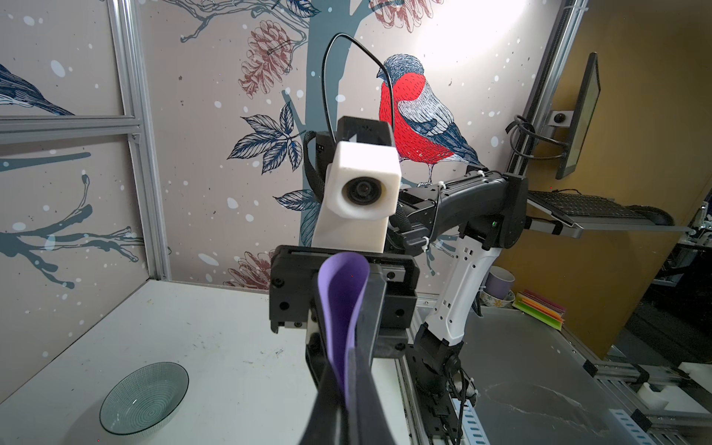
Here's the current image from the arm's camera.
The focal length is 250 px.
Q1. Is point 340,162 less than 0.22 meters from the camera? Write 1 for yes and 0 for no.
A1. 1

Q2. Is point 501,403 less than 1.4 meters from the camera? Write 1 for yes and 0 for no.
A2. 1

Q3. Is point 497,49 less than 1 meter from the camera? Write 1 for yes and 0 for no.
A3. 1

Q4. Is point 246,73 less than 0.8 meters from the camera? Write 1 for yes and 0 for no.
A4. 1

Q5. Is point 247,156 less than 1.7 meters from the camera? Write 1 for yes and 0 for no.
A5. 1

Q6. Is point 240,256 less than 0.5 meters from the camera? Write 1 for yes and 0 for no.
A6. 0

